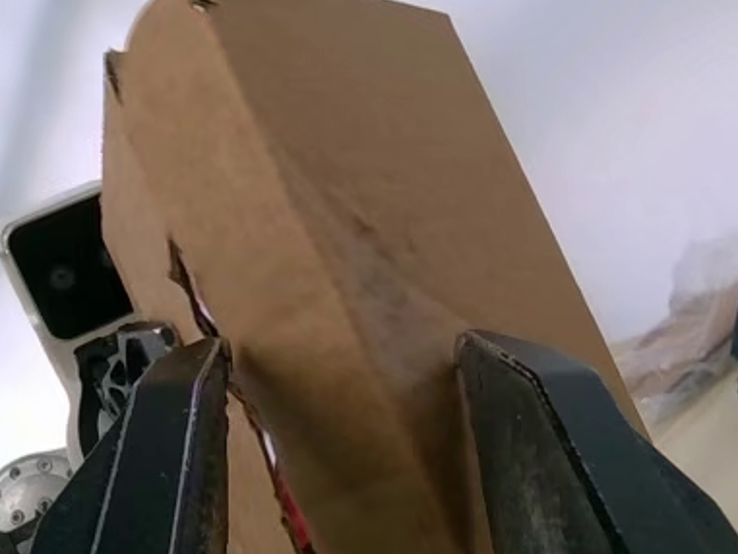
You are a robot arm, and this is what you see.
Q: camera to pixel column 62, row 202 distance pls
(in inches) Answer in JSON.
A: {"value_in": 9.3}
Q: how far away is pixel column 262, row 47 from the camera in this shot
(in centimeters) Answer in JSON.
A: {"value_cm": 10.4}
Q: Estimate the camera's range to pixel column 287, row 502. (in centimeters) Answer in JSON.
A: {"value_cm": 10.8}
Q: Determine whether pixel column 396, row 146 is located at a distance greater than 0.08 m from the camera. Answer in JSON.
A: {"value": true}
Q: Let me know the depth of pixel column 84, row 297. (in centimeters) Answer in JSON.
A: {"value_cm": 24.0}
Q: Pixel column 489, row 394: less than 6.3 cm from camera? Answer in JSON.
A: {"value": false}
